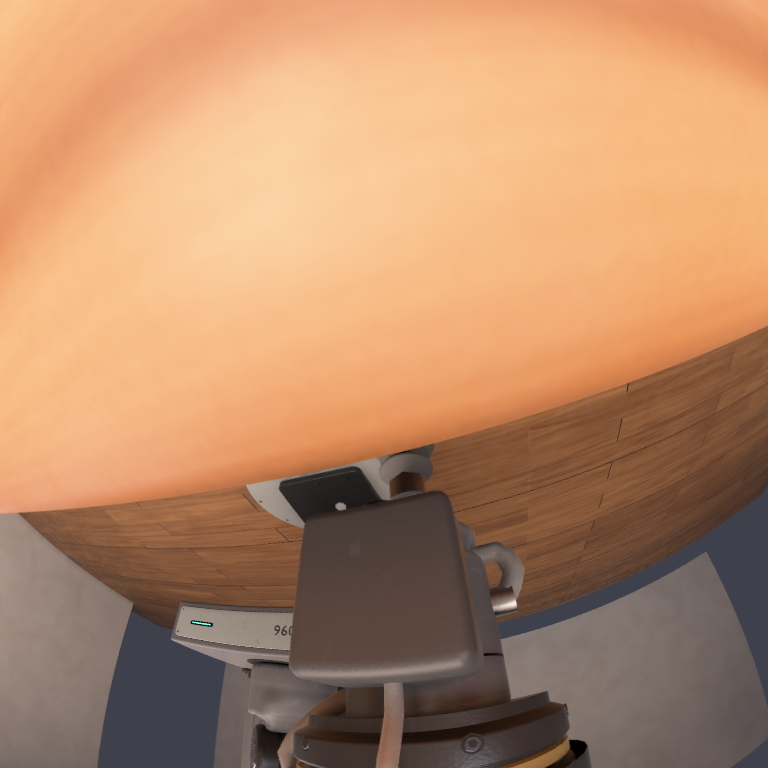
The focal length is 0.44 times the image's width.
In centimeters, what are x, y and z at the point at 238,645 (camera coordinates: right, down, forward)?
(-20.9, 37.6, 34.9)

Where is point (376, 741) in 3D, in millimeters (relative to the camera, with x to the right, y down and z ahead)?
(-1, 59, 33)

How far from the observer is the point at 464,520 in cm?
135.0

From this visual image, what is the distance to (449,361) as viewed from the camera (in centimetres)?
3.7

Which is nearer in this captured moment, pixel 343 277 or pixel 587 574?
pixel 343 277

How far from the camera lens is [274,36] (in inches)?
0.67

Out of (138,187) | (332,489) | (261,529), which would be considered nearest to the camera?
(138,187)

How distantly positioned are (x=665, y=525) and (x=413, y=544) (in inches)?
113.23

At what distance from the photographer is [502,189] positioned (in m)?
0.026

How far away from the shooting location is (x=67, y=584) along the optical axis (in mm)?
1869

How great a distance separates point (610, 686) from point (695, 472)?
303.1 centimetres

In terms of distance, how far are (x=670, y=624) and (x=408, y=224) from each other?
5062 mm

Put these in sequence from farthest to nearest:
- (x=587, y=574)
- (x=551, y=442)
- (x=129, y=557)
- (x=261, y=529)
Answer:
(x=587, y=574)
(x=129, y=557)
(x=261, y=529)
(x=551, y=442)

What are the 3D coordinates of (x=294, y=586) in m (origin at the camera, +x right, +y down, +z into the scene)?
(-0.549, 1.243, 1.759)

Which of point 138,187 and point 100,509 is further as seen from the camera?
point 100,509

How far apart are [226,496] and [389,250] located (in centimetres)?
143.7

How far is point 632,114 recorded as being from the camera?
0.066ft

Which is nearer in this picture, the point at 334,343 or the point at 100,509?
the point at 334,343

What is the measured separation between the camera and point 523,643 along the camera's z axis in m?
2.961

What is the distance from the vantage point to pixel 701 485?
1.484 m

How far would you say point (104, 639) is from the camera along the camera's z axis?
1.939 m

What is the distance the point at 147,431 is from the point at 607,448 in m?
1.478

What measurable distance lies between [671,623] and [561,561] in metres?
2.976
